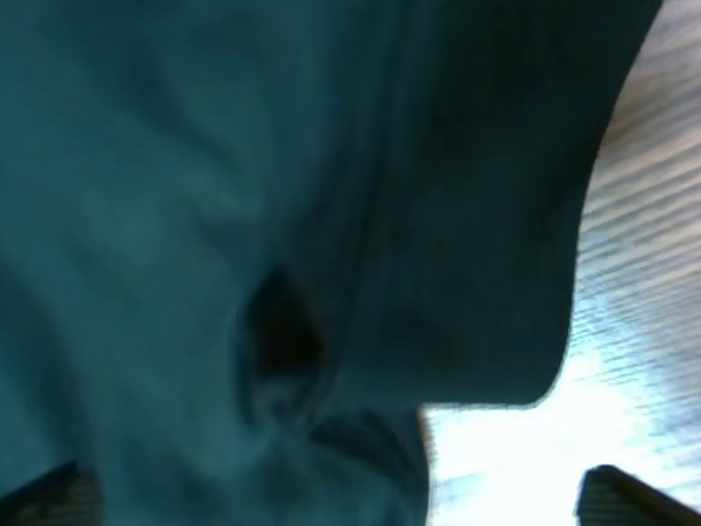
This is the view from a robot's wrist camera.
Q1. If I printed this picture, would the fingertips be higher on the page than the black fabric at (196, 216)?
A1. no

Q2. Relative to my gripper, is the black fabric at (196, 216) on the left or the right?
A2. left

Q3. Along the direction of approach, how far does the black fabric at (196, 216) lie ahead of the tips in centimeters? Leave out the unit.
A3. 8.1

